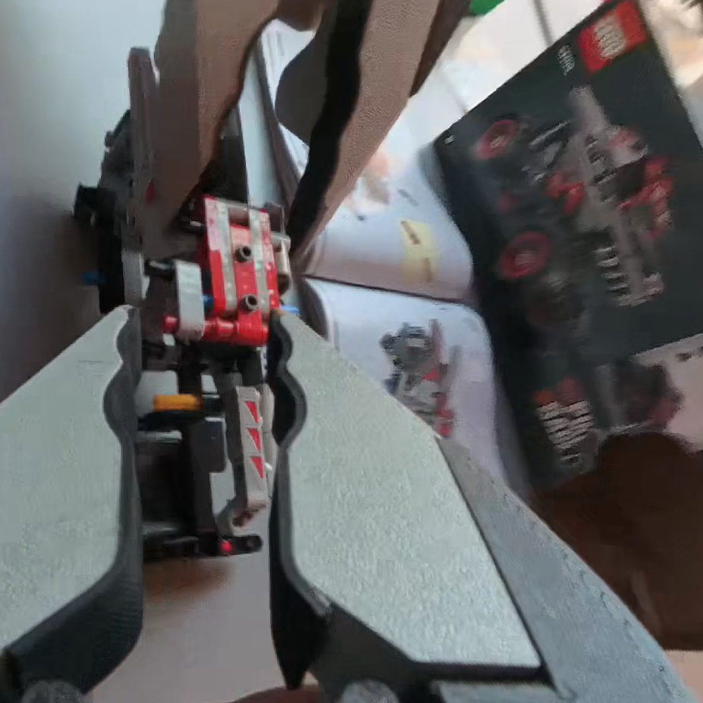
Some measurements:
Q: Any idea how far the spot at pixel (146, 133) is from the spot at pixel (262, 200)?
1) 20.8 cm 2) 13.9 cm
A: 2
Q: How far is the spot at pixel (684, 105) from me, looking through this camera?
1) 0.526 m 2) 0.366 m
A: 2
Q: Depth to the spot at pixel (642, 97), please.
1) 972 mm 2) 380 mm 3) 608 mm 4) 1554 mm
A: 2
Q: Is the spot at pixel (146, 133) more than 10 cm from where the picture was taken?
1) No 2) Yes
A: 2
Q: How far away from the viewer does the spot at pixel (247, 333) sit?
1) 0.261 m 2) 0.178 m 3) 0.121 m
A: 2
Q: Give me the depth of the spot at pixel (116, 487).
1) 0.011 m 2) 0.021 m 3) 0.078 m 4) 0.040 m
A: 3
